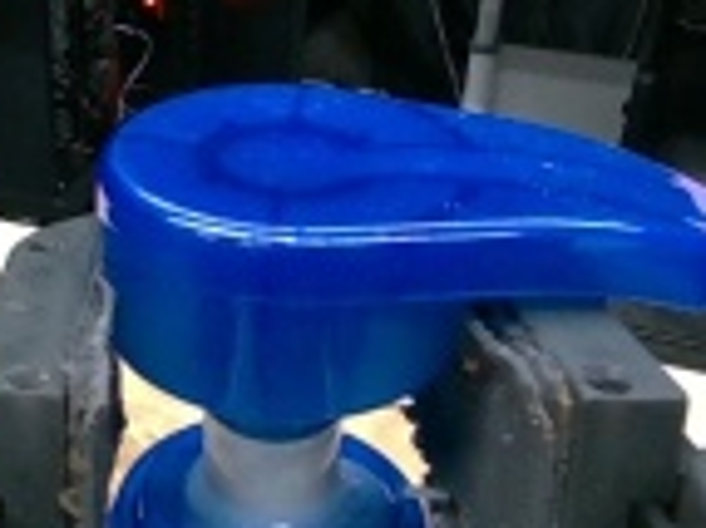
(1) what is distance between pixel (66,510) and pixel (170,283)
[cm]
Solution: 1.9
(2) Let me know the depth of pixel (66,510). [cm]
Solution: 7.4
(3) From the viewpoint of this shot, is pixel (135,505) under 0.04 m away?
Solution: No.
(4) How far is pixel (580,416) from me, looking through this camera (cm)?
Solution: 7.6
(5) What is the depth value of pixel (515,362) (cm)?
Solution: 8.2
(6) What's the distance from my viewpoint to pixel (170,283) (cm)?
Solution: 8.2
